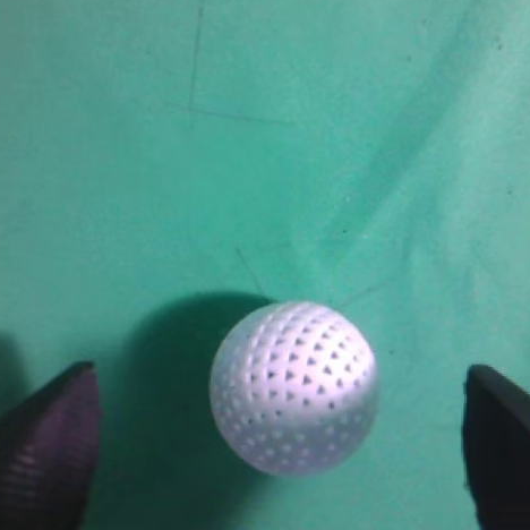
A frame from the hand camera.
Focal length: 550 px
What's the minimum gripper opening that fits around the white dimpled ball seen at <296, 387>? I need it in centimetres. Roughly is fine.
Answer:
4cm
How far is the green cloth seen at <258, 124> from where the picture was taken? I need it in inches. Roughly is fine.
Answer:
6in
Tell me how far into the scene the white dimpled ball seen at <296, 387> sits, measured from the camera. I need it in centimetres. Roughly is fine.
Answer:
12cm
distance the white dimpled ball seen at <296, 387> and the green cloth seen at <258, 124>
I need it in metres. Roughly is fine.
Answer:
0.07m
